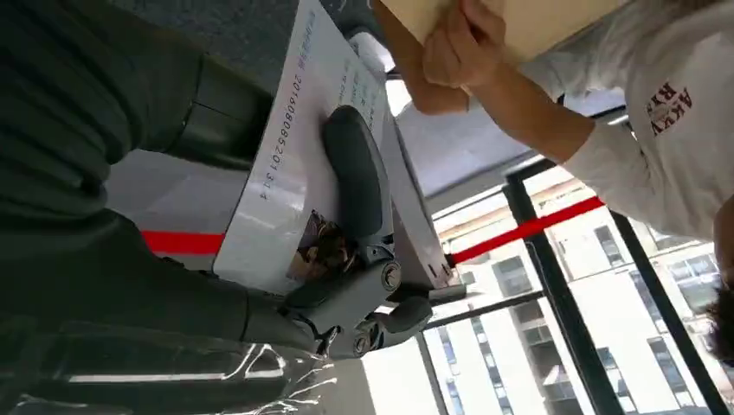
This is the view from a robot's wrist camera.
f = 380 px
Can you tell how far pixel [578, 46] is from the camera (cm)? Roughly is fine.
approximately 80 centimetres
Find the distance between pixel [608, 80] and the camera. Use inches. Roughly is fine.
approximately 31 inches
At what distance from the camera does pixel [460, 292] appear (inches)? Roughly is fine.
approximately 46 inches
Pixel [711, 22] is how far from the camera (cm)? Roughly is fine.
approximately 58 centimetres
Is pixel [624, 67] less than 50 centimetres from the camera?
no
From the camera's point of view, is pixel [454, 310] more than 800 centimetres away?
no
